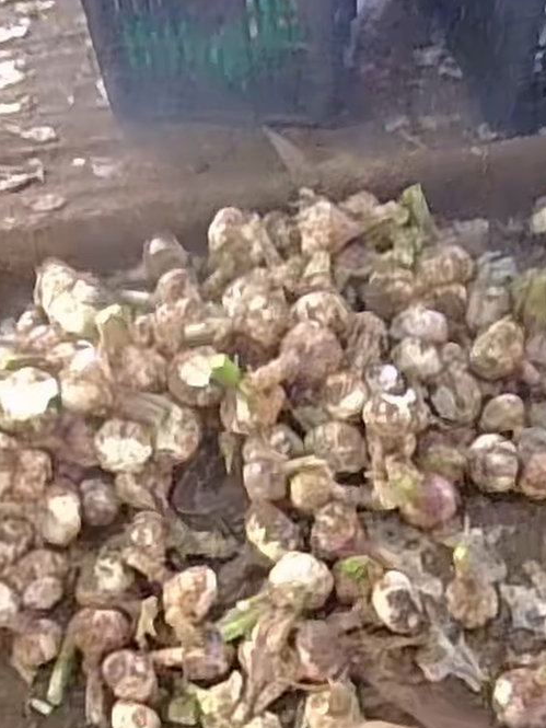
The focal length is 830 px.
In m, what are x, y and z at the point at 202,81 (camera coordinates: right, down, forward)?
(-0.083, -0.333, 1.012)

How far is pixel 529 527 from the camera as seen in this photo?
0.761m

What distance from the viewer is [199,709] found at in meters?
0.681

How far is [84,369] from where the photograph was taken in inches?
29.46

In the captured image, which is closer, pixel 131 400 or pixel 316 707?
pixel 316 707

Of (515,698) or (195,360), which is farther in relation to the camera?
(195,360)

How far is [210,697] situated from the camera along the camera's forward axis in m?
0.670

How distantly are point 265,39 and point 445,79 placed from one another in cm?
24.1

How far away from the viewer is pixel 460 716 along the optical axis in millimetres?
647

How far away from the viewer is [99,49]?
0.999m

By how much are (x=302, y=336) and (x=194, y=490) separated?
19.0 cm

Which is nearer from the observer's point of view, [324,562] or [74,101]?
[324,562]

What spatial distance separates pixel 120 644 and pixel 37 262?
468 millimetres

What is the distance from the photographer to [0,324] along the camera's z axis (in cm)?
101.1

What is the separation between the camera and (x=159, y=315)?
33.58 inches

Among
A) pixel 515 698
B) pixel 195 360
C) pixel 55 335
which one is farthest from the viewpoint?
pixel 55 335

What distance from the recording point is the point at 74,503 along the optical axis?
780 millimetres

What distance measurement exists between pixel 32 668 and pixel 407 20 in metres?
0.926

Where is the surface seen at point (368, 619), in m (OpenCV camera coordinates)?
(0.082, 0.220, 0.702)

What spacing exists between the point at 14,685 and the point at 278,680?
24.4cm

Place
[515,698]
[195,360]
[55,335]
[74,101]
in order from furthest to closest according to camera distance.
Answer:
1. [74,101]
2. [55,335]
3. [195,360]
4. [515,698]

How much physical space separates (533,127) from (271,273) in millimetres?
366

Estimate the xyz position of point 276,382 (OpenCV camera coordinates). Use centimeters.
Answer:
(0.3, 1.8, 77.4)
